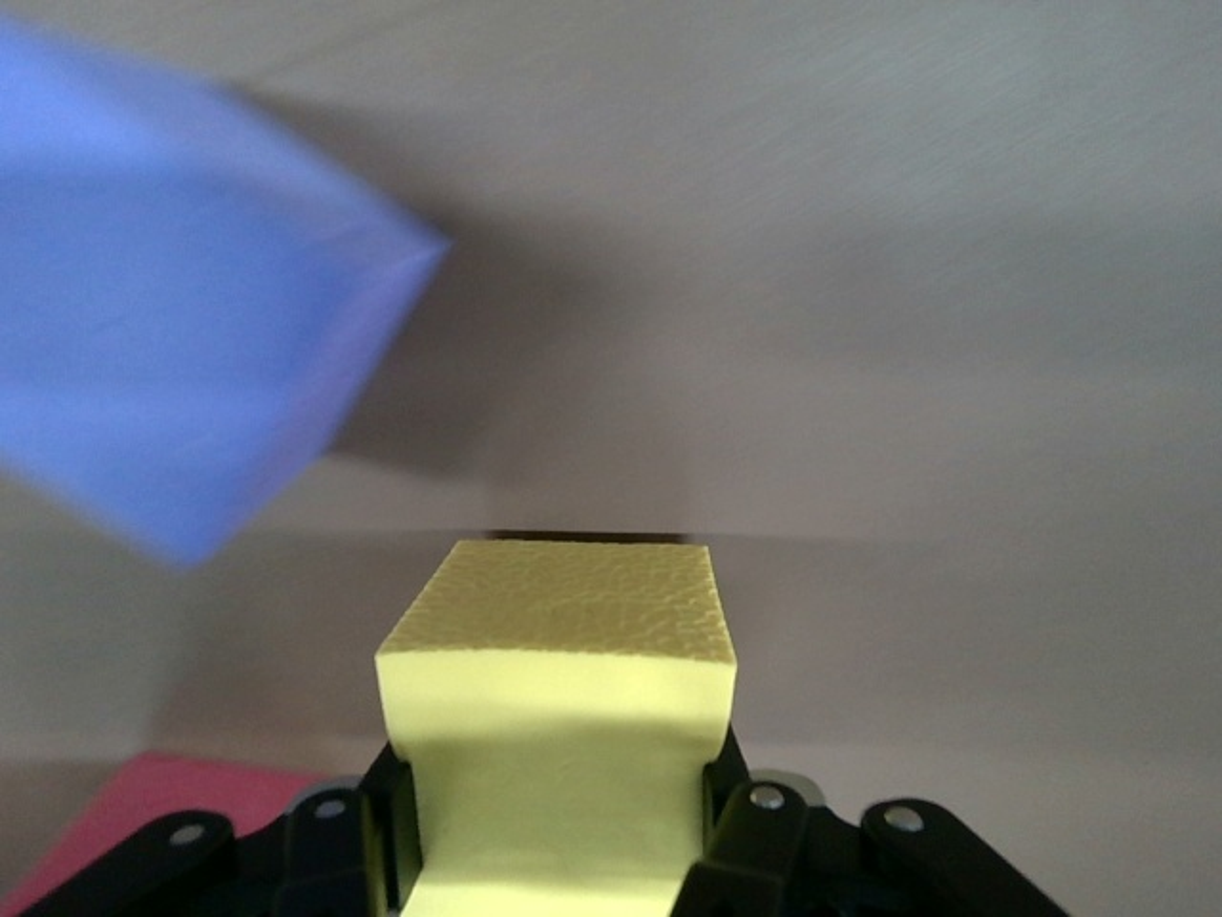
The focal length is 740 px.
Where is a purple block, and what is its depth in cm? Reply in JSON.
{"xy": [210, 287], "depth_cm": 10.8}
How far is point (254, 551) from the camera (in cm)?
18.7
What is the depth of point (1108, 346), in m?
0.169
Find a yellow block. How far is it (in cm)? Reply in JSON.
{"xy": [558, 673], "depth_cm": 11.6}
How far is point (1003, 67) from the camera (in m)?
0.150
